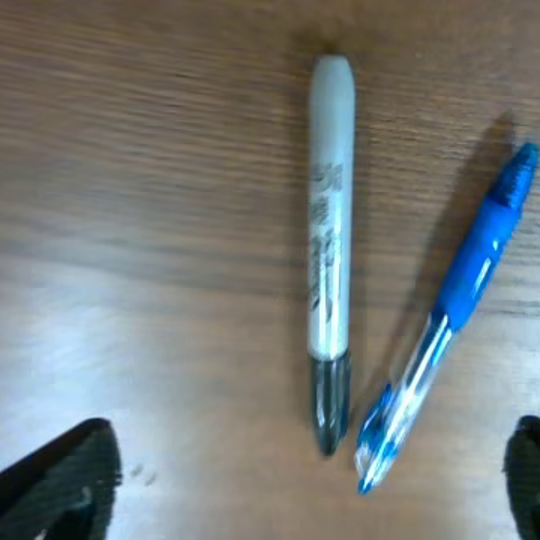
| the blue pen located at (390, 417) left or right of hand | Right. |
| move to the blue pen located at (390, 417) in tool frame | 2.5 cm to the right, 5.0 cm down, 6.2 cm forward. |
